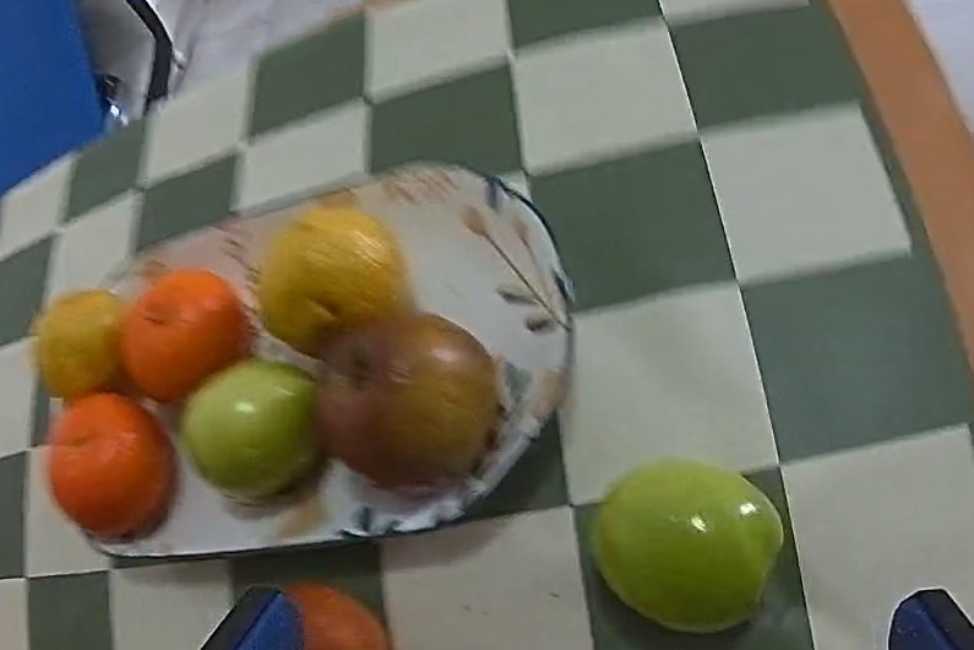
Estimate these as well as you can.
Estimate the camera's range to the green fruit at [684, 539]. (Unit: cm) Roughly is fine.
around 22 cm
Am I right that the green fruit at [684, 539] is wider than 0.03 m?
yes
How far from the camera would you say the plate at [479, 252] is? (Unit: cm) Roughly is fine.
around 30 cm
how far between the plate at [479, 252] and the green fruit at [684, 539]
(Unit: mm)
around 148 mm
